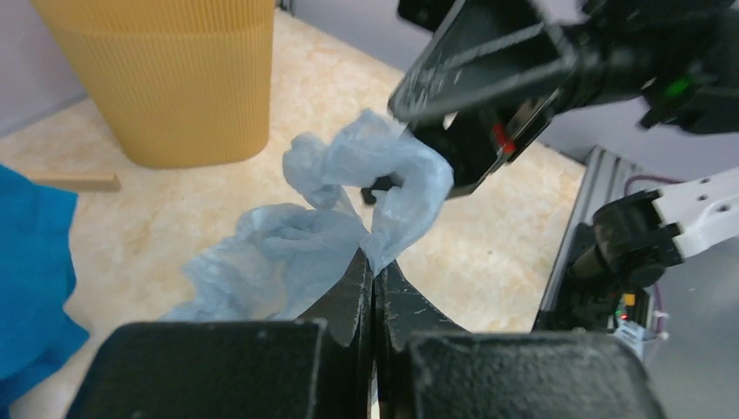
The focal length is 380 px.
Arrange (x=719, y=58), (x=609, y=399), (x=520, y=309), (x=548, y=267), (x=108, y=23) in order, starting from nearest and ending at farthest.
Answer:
1. (x=609, y=399)
2. (x=719, y=58)
3. (x=108, y=23)
4. (x=520, y=309)
5. (x=548, y=267)

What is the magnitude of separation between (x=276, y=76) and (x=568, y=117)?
0.543 metres

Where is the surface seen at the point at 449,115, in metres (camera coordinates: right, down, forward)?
(0.032, -0.041, 0.165)

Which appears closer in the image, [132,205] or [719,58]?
[719,58]

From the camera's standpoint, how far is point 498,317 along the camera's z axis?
1.522 feet

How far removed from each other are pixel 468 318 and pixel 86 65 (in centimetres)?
49.6

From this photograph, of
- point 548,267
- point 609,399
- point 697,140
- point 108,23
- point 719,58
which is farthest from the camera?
point 697,140

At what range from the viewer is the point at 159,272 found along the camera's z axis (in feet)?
1.384

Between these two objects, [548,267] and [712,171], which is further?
[712,171]

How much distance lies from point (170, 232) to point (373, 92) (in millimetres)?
418

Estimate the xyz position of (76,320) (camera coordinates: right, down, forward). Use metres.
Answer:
(-0.304, 0.113, 0.377)

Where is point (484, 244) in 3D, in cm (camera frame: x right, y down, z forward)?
(15.2, 4.9, 52.7)

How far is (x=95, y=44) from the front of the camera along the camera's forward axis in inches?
13.90

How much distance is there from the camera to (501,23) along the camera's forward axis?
0.175 metres

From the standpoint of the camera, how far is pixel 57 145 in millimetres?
499

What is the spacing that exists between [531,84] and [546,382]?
162 millimetres

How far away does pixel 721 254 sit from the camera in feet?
1.933

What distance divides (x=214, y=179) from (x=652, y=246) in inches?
20.75

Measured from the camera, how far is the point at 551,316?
470 mm

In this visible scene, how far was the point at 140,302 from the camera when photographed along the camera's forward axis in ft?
1.308

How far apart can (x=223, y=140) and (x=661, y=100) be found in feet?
1.518

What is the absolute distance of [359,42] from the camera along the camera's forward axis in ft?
2.695

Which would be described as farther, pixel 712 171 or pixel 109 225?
pixel 712 171
